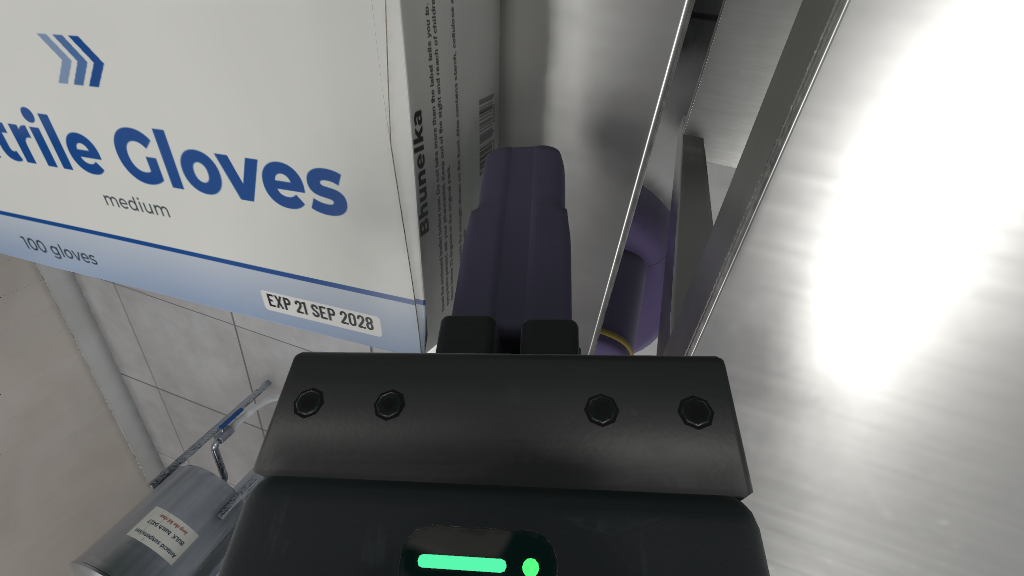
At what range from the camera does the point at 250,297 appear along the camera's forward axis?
0.526 feet

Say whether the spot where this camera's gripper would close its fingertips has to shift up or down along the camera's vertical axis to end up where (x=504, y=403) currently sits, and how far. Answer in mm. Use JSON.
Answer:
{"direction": "down", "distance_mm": 49}

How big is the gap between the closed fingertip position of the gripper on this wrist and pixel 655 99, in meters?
0.057

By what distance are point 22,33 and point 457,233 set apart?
0.450 feet

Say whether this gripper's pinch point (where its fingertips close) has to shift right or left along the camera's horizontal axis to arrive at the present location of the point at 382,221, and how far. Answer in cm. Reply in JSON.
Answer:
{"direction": "left", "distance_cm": 3.9}

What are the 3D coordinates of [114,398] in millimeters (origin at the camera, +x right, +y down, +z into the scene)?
(-1949, 542, 2265)

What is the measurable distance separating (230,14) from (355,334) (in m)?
0.092

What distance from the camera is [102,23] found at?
12.3 centimetres

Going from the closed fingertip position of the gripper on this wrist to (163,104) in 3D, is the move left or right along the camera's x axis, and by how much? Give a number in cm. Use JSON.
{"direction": "left", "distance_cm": 10.2}

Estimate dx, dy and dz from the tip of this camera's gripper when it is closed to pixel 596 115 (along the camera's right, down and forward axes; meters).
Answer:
(0.025, -0.027, 0.031)

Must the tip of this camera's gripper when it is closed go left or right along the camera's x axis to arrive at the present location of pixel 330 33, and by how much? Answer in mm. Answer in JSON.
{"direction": "left", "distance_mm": 45}

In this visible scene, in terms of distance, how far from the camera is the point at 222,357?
1.905 meters

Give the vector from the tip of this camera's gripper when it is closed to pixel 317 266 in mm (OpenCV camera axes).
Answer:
(-64, 25, 16)

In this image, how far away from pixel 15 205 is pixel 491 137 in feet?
0.610

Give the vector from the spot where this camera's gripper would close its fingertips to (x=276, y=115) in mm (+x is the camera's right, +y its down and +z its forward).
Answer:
(-65, -13, -6)

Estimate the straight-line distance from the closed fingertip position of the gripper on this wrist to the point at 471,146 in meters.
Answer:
0.029

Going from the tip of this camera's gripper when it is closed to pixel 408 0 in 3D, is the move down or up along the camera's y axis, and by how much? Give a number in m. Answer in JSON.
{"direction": "up", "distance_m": 0.030}

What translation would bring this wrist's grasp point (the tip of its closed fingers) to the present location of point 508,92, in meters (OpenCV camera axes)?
(-0.005, -0.037, 0.037)

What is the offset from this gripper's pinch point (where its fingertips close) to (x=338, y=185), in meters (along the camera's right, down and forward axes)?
(-0.051, 0.004, -0.001)

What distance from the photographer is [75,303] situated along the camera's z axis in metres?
1.984
